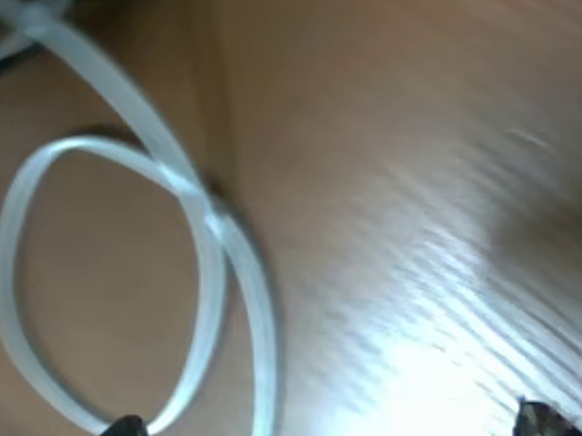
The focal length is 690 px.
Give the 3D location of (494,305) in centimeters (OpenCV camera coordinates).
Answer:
(3.9, 1.7, 13.1)

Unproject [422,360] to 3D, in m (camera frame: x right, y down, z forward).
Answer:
(0.027, 0.030, 0.140)

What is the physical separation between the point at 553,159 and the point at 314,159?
0.167 feet

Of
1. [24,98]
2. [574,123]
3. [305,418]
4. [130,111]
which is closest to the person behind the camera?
[574,123]

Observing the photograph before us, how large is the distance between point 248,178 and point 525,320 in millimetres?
70

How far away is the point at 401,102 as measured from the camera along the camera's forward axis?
0.14 meters

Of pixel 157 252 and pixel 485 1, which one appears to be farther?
pixel 157 252

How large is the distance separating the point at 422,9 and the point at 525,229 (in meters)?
0.05

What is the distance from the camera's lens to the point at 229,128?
0.16m

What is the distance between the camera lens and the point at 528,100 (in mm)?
123

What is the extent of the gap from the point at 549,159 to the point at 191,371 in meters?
0.10

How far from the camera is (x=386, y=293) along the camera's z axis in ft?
0.47

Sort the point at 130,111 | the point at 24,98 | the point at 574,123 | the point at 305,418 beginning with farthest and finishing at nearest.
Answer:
the point at 24,98, the point at 130,111, the point at 305,418, the point at 574,123

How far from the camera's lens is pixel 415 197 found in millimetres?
137

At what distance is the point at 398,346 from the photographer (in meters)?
0.14

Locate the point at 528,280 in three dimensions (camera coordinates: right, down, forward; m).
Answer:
(0.044, 0.012, 0.126)

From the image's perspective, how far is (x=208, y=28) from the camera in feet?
0.53

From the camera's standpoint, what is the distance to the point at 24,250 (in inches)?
8.41

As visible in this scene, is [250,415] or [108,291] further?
[108,291]

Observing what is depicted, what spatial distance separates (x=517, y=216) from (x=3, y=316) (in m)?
0.17

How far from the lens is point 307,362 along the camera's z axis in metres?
0.16

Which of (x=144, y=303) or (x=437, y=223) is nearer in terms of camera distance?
(x=437, y=223)

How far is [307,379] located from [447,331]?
3.8 cm
